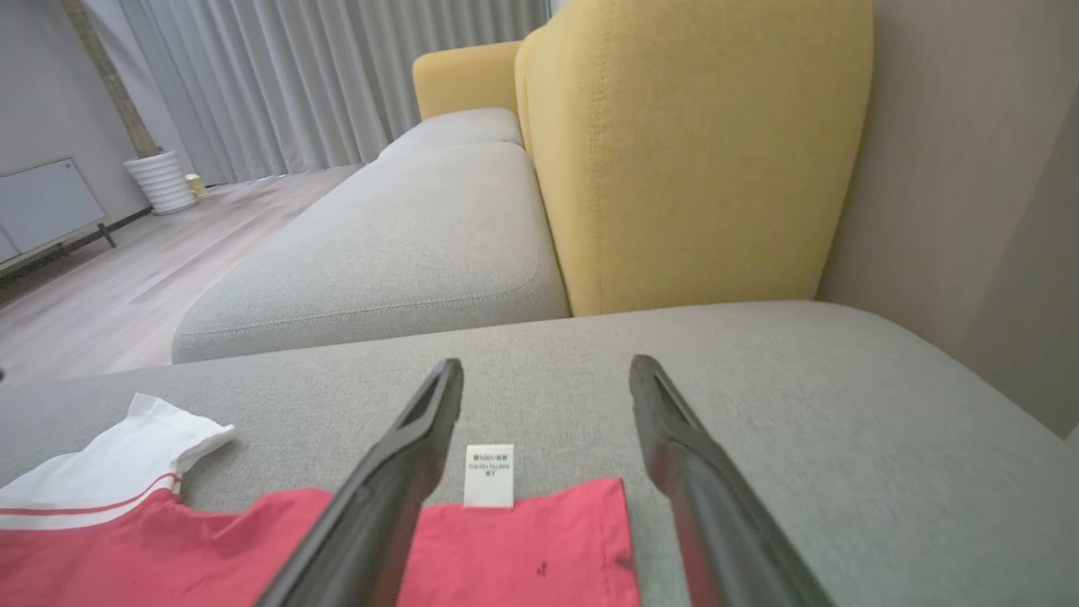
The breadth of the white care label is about 2.6 centimetres.
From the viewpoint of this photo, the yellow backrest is 40.7 centimetres away.
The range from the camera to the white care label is 22.3 centimetres.
